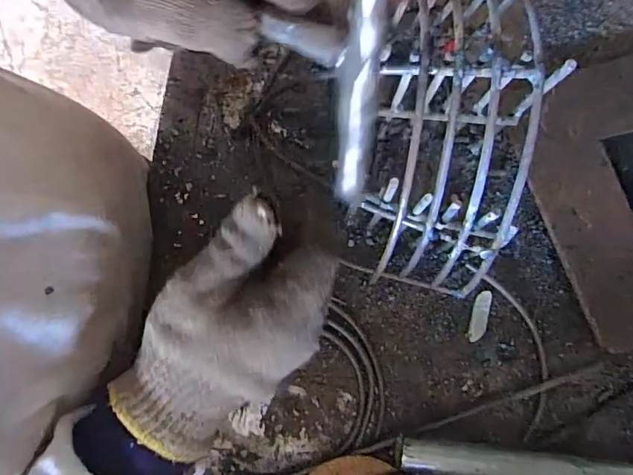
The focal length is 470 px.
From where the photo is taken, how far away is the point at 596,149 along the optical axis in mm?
373

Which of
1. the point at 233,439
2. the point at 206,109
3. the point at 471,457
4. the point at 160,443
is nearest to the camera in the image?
the point at 160,443

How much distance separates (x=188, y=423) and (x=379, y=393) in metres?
0.164

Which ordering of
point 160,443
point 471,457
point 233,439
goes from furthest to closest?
point 233,439, point 471,457, point 160,443

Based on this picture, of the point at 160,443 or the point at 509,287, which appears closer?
the point at 160,443

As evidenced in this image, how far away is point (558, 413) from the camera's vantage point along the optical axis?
1.143 feet

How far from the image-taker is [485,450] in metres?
0.316

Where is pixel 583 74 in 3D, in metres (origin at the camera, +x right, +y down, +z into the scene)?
(0.224, -0.137, 0.392)

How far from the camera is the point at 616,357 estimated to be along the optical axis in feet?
1.171

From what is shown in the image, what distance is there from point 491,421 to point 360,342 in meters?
0.113

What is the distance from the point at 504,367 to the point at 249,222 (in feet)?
0.796

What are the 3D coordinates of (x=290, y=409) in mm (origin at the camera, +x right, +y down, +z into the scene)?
(-19, 128, 348)

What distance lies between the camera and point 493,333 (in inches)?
14.30

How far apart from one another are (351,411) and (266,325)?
15.5cm

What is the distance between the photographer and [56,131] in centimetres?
27.7

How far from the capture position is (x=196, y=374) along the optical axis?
231mm

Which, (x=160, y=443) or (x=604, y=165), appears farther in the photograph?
(x=604, y=165)

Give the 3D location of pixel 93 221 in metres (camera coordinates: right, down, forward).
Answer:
(-0.126, -0.009, 0.264)

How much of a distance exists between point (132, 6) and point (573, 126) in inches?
13.36

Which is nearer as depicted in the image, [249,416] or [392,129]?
[249,416]

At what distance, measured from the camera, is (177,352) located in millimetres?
230

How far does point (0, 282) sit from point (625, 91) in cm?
45.7

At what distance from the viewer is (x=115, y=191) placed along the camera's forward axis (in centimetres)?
30.0
